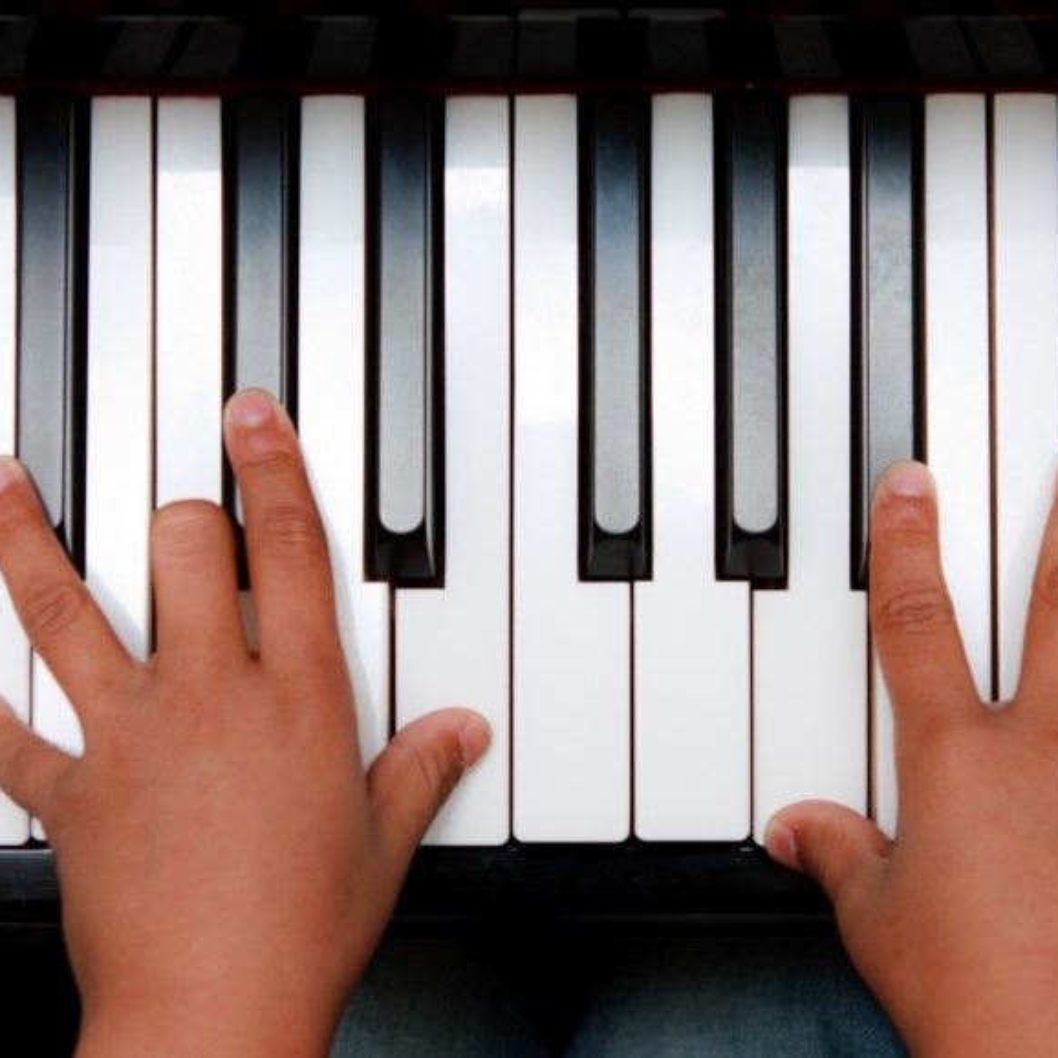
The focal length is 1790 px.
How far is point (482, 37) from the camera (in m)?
0.337
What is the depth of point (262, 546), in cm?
34.4
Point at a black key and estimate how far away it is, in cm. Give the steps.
Location: (405, 341)
Edges: (405, 96), (405, 586)
Apparent size = 586 - 96 = 490 px
True size ~ 9.5 cm
Distance from the camera = focal length * true size / apparent size = 1790 * 9.5 / 490 = 34.7 cm
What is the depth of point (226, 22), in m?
0.334
